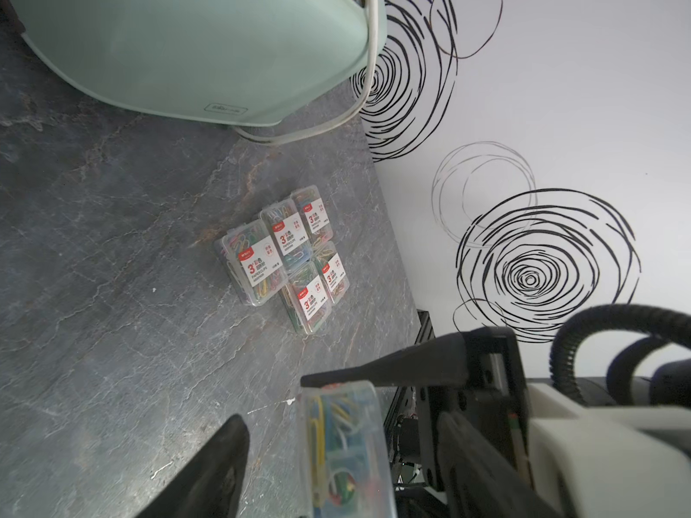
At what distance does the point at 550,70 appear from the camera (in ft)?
1.57

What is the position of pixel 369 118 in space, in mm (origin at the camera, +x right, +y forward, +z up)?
(52, 630, 284)

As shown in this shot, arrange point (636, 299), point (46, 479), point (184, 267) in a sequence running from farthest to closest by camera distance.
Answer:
point (636, 299) → point (184, 267) → point (46, 479)

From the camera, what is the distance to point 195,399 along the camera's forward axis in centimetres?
23.6

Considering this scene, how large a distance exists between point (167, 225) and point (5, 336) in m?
0.11

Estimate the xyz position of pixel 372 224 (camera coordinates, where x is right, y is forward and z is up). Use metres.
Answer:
(0.051, 0.552, 0.061)

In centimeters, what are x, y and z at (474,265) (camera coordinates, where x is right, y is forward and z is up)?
(28.6, 64.6, -1.4)

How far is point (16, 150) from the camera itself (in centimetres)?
17.1

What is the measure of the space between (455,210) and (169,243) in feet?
1.80

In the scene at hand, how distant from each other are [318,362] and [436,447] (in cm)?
22.6

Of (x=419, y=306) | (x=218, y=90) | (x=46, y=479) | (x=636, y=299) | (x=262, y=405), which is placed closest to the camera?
(x=46, y=479)

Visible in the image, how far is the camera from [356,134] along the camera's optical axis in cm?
55.1

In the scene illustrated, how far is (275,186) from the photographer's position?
34.9 centimetres

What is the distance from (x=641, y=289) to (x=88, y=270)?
2.598 feet

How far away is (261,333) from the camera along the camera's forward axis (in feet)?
0.99

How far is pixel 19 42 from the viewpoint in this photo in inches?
7.07

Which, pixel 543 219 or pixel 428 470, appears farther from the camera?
pixel 543 219

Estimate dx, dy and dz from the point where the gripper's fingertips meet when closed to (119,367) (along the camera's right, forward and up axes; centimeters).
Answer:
(-15.5, 10.3, -1.8)

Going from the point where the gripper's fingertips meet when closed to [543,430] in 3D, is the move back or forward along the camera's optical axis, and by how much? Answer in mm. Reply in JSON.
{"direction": "back", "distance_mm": 21}

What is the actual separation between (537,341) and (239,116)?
28.07 inches

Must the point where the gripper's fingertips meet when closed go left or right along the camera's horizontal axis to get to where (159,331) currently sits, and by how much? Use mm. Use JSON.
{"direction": "left", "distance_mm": 143}

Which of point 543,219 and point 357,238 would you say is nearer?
point 357,238

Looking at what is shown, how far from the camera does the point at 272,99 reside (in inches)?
10.26

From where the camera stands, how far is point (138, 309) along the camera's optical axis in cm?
21.2

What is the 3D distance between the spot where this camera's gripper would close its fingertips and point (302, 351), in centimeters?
26.2

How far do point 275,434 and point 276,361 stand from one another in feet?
0.22

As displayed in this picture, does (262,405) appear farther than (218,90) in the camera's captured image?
Yes
